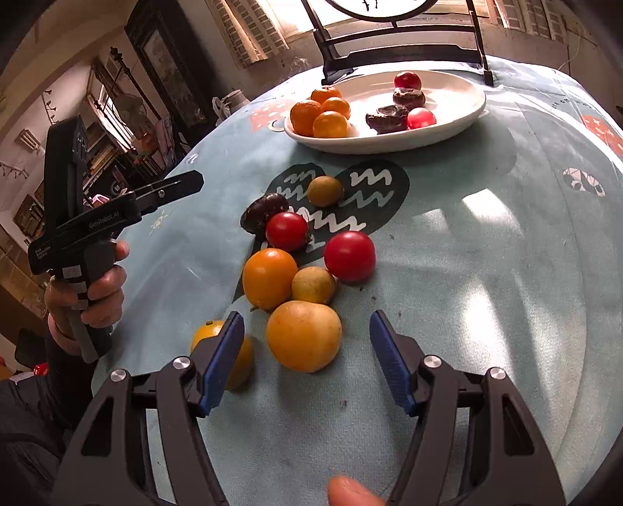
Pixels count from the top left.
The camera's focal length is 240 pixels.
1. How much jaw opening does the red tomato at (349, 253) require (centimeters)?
3.0 centimeters
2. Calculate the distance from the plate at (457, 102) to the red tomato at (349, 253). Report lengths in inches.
10.3 inches
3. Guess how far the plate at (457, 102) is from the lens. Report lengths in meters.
0.210 meters
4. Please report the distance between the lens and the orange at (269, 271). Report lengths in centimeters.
14.3 centimeters
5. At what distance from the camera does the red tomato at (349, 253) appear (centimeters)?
13.1 centimeters
